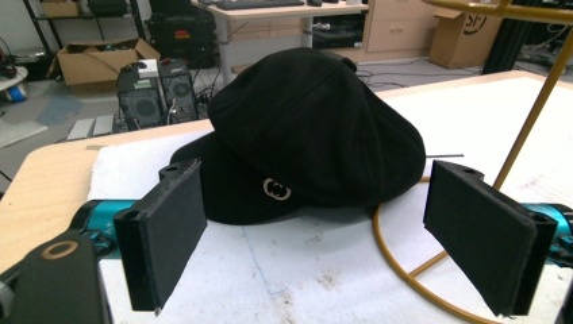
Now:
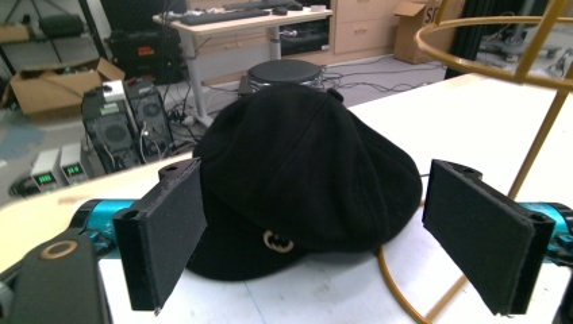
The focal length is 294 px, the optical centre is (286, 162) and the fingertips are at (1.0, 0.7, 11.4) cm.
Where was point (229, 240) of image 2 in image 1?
[231, 185]
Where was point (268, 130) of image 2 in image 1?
[278, 85]
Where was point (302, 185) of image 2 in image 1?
[302, 135]
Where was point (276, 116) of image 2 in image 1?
[287, 72]
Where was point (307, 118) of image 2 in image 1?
[317, 79]
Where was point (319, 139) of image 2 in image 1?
[326, 100]
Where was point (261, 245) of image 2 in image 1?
[260, 191]
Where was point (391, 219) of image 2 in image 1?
[387, 181]
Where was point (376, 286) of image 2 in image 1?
[366, 244]
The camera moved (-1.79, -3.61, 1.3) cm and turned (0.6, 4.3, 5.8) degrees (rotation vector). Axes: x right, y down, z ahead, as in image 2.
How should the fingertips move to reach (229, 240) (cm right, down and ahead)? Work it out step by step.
Same point in image 1: (231, 185)
Lens distortion: small
With the camera's turn undone = (231, 185) rotated by (-0.6, -4.3, -5.8) degrees = (211, 195)
Parallax in y = 195 − 240 = -45 px
Pixels from centre = 195 − 162 = 33 px
Depth = (focal length × move down − pixels from centre × move ahead) / parallax = (294 × (-3.61) − 33 × 1.3) / (-45) = (-1061.34 − 42.9) / (-45) = -1104.24 / (-45) = 24.5 cm
Right of the camera = (x − centre x) × depth / focal length = (229 − 286) × 24.5 / 294 = -4.8 cm
Down from the camera = (y − centre y) × depth / focal length = (240 − 162) × 24.5 / 294 = 6.5 cm
From the fingertips = (right, down, depth) − fingertips = (-4.8, 6.5, 24.5) − (1.0, 0.7, 11.4) = (-5.8, 5.8, 13.1) cm
Between the fingers? no
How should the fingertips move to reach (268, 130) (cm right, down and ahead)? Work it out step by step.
Same point in image 1: (278, 85)
Lens distortion: small
With the camera's turn undone = (278, 85) rotated by (-0.6, -4.3, -5.8) degrees = (248, 90)
Parallax in y = 90 − 130 = -40 px
Pixels from centre = 90 − 162 = -72 px
Depth = (focal length × move down − pixels from centre × move ahead) / parallax = (294 × (-3.61) − (-72) × 1.3) / (-40) = (-1061.34 − (-93.6)) / (-40) = -967.74 / (-40) = 24.2 cm
Right of the camera = (x − centre x) × depth / focal length = (268 − 286) × 24.2 / 294 = -1.5 cm
Down from the camera = (y − centre y) × depth / focal length = (130 − 162) × 24.2 / 294 = -2.6 cm
From the fingertips = (right, down, depth) − fingertips = (-1.5, -2.6, 24.2) − (1.0, 0.7, 11.4) = (-2.5, -3.3, 12.8) cm
Between the fingers? no
